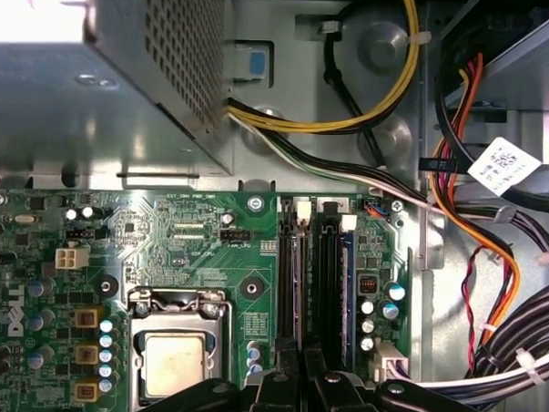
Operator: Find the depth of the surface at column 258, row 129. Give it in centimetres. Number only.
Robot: 18
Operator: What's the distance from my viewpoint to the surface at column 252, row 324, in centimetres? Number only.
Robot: 18
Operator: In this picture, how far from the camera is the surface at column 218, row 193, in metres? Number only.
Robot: 0.19
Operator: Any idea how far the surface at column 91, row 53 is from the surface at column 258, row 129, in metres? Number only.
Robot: 0.13
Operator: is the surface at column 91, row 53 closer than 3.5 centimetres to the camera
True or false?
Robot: False
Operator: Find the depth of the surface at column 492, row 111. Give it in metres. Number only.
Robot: 0.19
